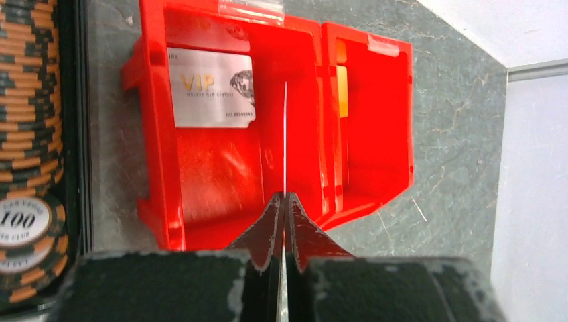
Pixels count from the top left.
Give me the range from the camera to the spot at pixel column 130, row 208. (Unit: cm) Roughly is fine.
21 cm.
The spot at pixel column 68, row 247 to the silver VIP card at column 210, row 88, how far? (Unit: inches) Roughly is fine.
5 in.
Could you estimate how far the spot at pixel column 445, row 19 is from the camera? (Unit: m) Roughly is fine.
0.47 m.
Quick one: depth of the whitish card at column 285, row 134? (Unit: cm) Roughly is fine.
24 cm.
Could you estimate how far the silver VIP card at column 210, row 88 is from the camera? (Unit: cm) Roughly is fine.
22 cm.
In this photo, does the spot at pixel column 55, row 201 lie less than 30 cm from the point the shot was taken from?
Yep.
